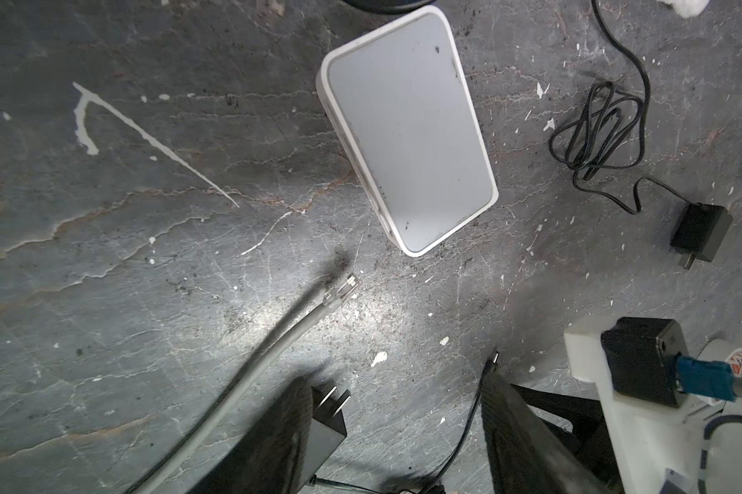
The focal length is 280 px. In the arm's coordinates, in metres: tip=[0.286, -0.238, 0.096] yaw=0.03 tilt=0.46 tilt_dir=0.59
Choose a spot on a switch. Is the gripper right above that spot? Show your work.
Switch: at (409, 128)
Going straight down, the gripper lands at: (344, 302)
Gap right in the image ≈ 0.034 m
Gap up in the image ≈ 0.088 m
Image right, in the arm's axes = (cos(yaw), sin(yaw)) = (cos(0.03), sin(0.03)) = (1.000, 0.030)
Image up, in the arm's axes = (-sin(yaw), cos(yaw)) = (-0.030, 1.000)
Move = gap right × image right + gap up × image up = 0.034 × (1.000, 0.030) + 0.088 × (-0.030, 1.000) = (0.031, 0.089) m
New position = tip + move = (0.286, -0.238) + (0.031, 0.089) = (0.317, -0.149) m
Distance to move = √(0.031² + 0.089²) = 0.094 m
Lined up (within 0.02 m)? 0.094 ≥ 0.02, so no
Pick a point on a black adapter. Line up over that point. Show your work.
Black adapter: at (701, 234)
Going straight down, the gripper lands at: (344, 302)
Gap right in the image ≈ 0.369 m
Gap up in the image ≈ 0.007 m
Image right, in the arm's axes = (cos(yaw), sin(yaw)) = (cos(0.03), sin(0.03)) = (1.000, 0.030)
Image up, in the arm's axes = (-sin(yaw), cos(yaw)) = (-0.030, 1.000)
Move = gap right × image right + gap up × image up = 0.369 × (1.000, 0.030) + 0.007 × (-0.030, 1.000) = (0.369, 0.018) m
New position = tip + move = (0.286, -0.238) + (0.369, 0.018) = (0.655, -0.220) m
Distance to move = √(0.369² + 0.018²) = 0.369 m
Already lined up (within 0.02 m)? 0.369 ≥ 0.02, so no
